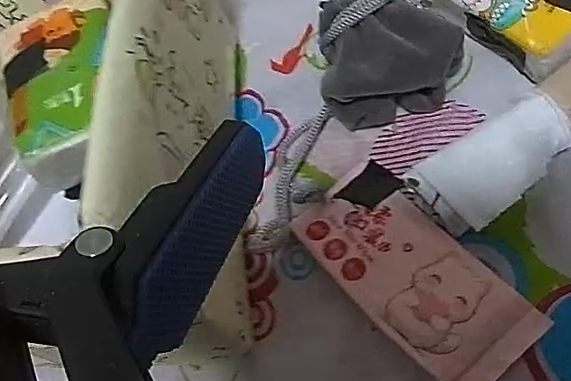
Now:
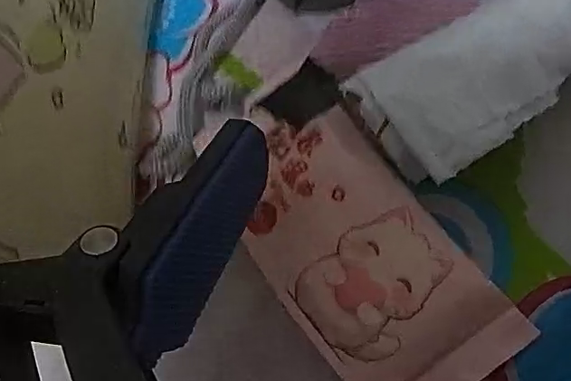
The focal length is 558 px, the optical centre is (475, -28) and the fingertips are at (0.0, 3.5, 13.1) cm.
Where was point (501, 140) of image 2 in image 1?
[512, 202]
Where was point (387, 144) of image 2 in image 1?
[439, 211]
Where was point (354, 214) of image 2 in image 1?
[420, 258]
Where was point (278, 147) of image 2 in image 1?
[358, 222]
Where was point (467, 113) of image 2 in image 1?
[491, 187]
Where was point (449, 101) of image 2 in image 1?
[479, 181]
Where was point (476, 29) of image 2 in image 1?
[490, 134]
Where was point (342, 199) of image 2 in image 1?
[411, 250]
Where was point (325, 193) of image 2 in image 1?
[398, 248]
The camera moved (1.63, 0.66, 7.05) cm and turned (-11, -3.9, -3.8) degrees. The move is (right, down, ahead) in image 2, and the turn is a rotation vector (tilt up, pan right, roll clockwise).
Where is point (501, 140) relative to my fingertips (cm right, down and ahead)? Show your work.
In image 1: (512, 202)
Lens distortion: too large to triangulate
Estimated depth ≈ 12.0 cm
Right of the camera = (x − centre x) × depth / focal length = (501 − 475) × 12.0 / 558 = 0.6 cm
Down from the camera = (y − centre y) × depth / focal length = (140 − (-28)) × 12.0 / 558 = 3.6 cm
From the fingertips = (right, down, depth) − fingertips = (0.6, 3.6, 12.0) − (0.0, 3.5, 13.1) = (0.6, 0.1, -1.1) cm
Between the fingers? yes
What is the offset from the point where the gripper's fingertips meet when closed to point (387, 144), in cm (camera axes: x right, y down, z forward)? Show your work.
In image 1: (439, 211)
Lens distortion: large, but it mostly cancels out here
Without the rotation = (439, 211) rotated by (11, 3.9, 3.8) degrees = (467, 91)
Shift in x = 467 − 387 = 80 px
Pixels from centre = 467 − 475 = -8 px
Depth = (focal length × move right − pixels from centre × move ahead) / shift = (558 × 1.63 − (-8) × 7.05) / 80 = (909.54 − (-56.4)) / 80 = 965.94 / 80 = 12.1 cm
Right of the camera ≈ -2.0 cm
Down from the camera ≈ 3.9 cm
From the fingertips = (right, down, depth) − fingertips = (-2.0, 3.9, 12.1) − (0.0, 3.5, 13.1) = (-2.0, 0.4, -1.0) cm
Between the fingers? yes
